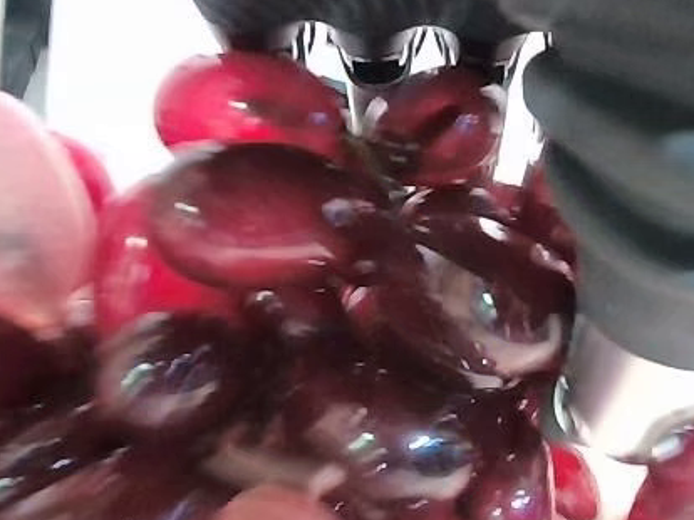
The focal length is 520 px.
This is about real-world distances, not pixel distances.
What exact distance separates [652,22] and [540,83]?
0.051 feet

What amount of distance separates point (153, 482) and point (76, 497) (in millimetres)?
10

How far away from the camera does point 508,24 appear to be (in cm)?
9.2

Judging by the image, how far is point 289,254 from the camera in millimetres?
81

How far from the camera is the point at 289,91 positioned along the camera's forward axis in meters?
0.099

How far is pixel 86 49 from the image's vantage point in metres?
0.178

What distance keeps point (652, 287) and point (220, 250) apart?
59mm

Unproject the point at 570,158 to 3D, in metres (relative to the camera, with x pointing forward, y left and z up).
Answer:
(0.058, -0.026, 0.012)

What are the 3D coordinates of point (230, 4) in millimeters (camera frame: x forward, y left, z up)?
(91, 17, 40)

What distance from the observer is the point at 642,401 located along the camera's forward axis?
0.216 feet

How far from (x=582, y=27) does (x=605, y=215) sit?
19 mm

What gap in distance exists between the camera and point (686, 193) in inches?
1.78

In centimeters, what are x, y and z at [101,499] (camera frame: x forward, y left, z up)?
(7.8, 3.5, -3.4)

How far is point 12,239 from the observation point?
100 mm

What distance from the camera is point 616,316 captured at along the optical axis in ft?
0.200

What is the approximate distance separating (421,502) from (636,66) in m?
0.065

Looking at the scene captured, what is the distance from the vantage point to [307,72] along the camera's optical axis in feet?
0.333

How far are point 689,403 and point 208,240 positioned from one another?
0.072m
